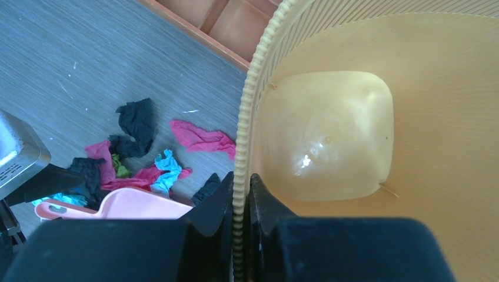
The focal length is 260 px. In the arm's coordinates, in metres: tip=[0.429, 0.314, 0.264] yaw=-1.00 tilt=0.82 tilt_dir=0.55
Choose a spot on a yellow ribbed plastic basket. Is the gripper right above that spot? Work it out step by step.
Yellow ribbed plastic basket: at (436, 117)
Going straight down, the gripper lands at: (241, 174)
Error right in the picture ≈ 0.165 m
Error up in the picture ≈ 0.037 m
Picture right, in the arm's axes = (cos(yaw), sin(yaw)) = (cos(-1.00), sin(-1.00)) = (0.540, -0.841)
Picture up, in the arm's axes = (-sin(yaw), cos(yaw)) = (0.841, 0.540)
Move = error right × picture right + error up × picture up = 0.165 × (0.540, -0.841) + 0.037 × (0.841, 0.540) = (0.120, -0.119) m
Target = tip + move = (0.429, 0.314) + (0.120, -0.119) = (0.549, 0.195) m
Distance to move = √(0.120² + (-0.119)²) = 0.169 m
Lined up (within 0.02 m)? 0.169 ≥ 0.02, so no
